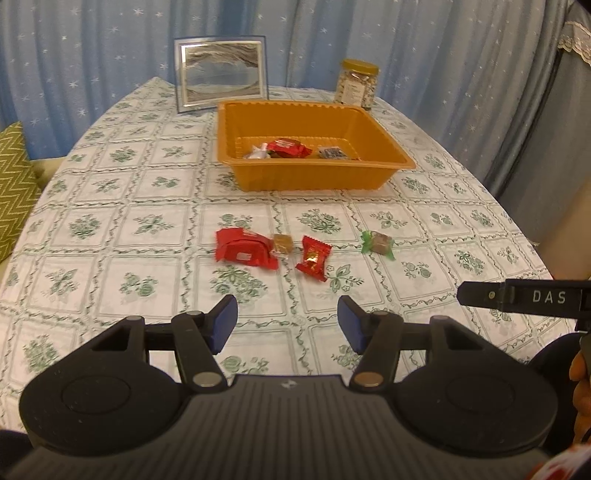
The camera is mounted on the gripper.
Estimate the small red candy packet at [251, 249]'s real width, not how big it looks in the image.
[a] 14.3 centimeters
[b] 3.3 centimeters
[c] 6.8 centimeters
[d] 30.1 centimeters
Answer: [b]
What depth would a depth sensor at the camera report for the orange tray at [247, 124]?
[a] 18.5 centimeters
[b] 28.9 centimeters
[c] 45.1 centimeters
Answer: [c]
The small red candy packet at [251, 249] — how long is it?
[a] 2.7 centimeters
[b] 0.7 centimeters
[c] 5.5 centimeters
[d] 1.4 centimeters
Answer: [c]
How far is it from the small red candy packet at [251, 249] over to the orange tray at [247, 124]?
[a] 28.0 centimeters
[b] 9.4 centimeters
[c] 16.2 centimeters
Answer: [a]
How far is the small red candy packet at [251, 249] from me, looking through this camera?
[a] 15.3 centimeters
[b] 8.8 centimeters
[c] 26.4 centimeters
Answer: [c]
